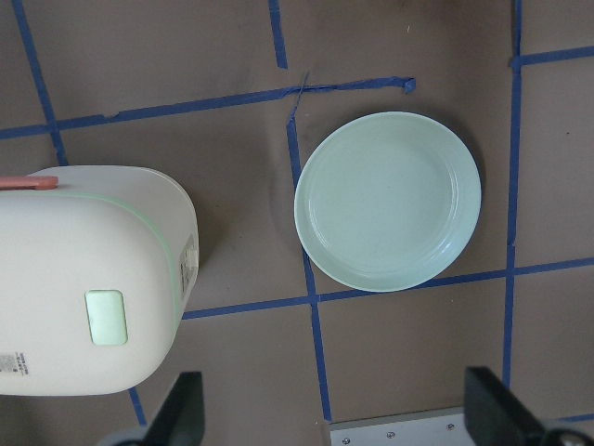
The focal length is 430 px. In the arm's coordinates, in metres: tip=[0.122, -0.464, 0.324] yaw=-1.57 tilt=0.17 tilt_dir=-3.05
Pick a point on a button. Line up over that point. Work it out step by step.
Button: pixel (106, 313)
Going straight down, the gripper lands at: (305, 201)
Error right in the image: about -0.148 m
Error up in the image: about -0.043 m
Image right, in the arm's axes = (cos(yaw), sin(yaw)) = (cos(-1.57), sin(-1.57)) = (0.001, -1.000)
Image up, in the arm's axes = (-sin(yaw), cos(yaw)) = (1.000, 0.001)
Move = error right * image right + error up * image up = -0.148 * (0.001, -1.000) + (-0.043) * (1.000, 0.001) = (-0.043, 0.148) m
Target = tip + move = (0.122, -0.464) + (-0.043, 0.148) = (0.079, -0.316) m
Length of the move = sqrt((-0.043)^2 + 0.148^2) = 0.154 m
Lined up before moving (within 0.02 m)? 0.154 >= 0.02, so no
